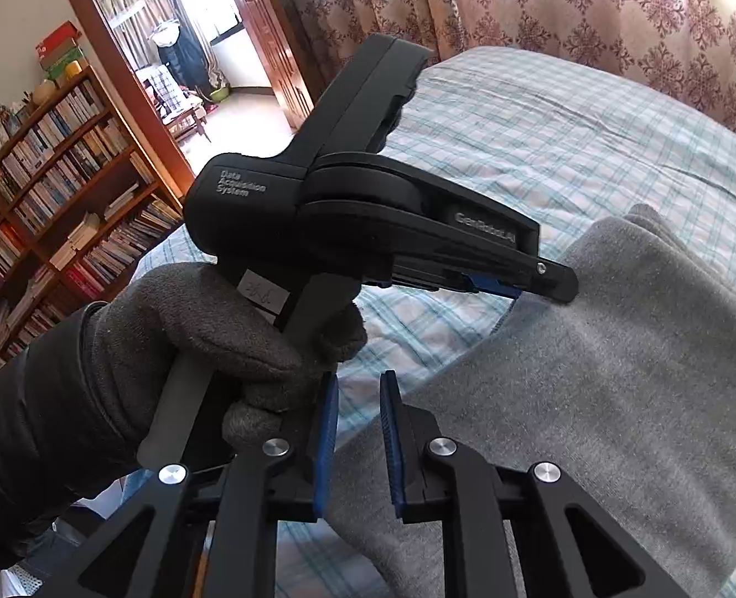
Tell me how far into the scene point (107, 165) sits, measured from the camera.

128.5 cm

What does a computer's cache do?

It keeps often-used data close at hand so the computer can get to it faster.

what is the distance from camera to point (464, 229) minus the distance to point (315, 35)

-109.0 cm

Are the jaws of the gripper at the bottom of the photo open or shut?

They are open, with a gap between them.

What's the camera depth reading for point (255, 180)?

9.6 cm

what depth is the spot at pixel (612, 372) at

14.7 cm

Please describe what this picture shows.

A gloved hand holds a black gripper device over a bed with a checked cover and a soft grey cloth, while the jaws of another gripper are in the foreground and a full bookshelf stands to the left.

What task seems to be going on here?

Handling or folding grey fabric

